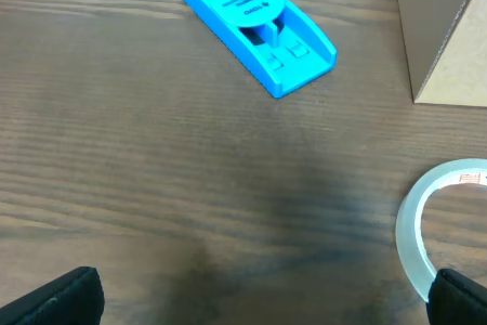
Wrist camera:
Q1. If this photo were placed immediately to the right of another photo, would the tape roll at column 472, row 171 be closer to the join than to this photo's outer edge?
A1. no

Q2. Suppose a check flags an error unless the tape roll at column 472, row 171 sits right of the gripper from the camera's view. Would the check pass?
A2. yes

